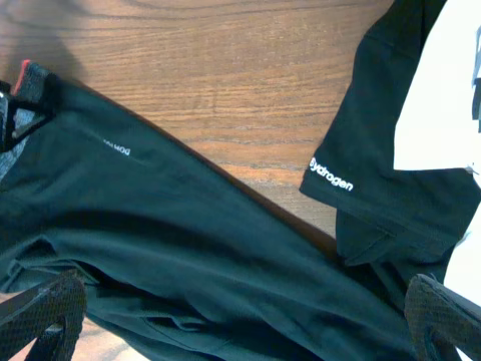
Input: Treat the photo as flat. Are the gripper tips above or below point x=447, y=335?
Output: Above.
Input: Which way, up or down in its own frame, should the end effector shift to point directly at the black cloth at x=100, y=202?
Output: Down.
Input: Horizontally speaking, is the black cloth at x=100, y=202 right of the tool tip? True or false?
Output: False.
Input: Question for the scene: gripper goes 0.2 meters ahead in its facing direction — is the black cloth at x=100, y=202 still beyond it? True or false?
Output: True.
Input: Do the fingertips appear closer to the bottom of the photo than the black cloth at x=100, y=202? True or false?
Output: True.
